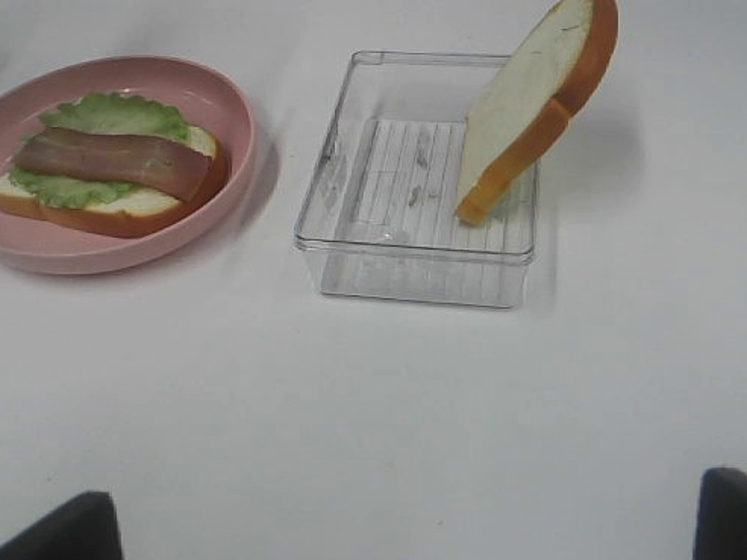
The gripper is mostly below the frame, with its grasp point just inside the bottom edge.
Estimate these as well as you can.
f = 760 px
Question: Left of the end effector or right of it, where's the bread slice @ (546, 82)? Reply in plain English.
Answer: From the hand's current position, the bread slice @ (546, 82) is to the right.

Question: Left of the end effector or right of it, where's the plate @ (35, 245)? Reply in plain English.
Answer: From the hand's current position, the plate @ (35, 245) is to the left.

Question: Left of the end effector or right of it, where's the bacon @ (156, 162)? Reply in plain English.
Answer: From the hand's current position, the bacon @ (156, 162) is to the left.

